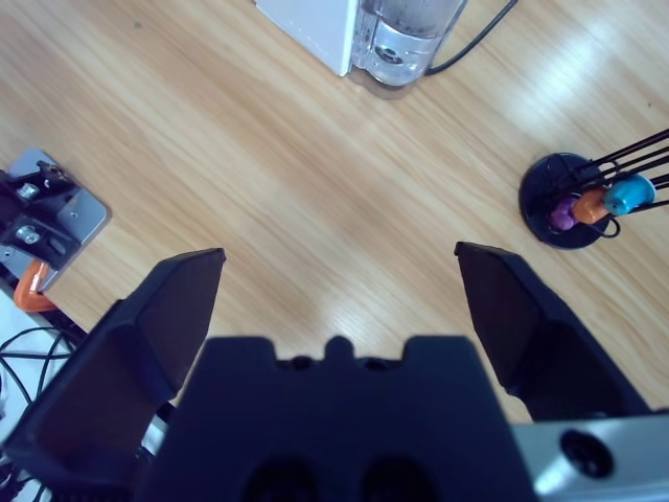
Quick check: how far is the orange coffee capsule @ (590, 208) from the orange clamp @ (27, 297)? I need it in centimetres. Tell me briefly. Looks like 53.9 cm.
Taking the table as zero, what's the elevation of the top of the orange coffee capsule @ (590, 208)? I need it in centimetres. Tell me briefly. Its top is 8.0 cm up.
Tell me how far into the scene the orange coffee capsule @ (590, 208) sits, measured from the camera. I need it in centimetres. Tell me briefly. 28.1 cm, roughly.
